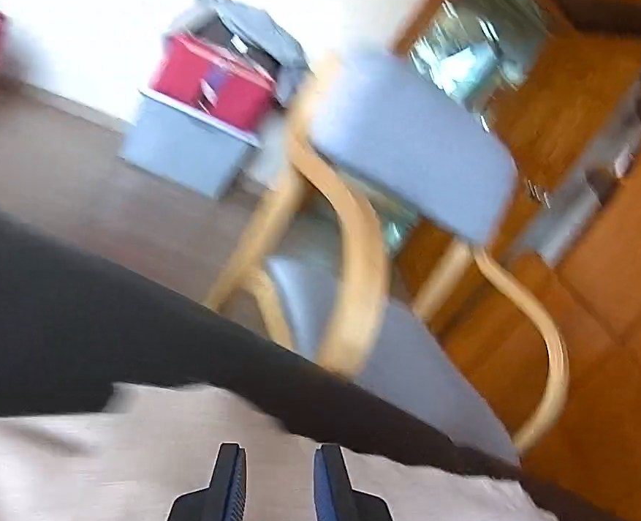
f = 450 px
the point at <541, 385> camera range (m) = 1.37
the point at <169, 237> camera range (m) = 1.48
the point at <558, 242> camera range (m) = 1.63
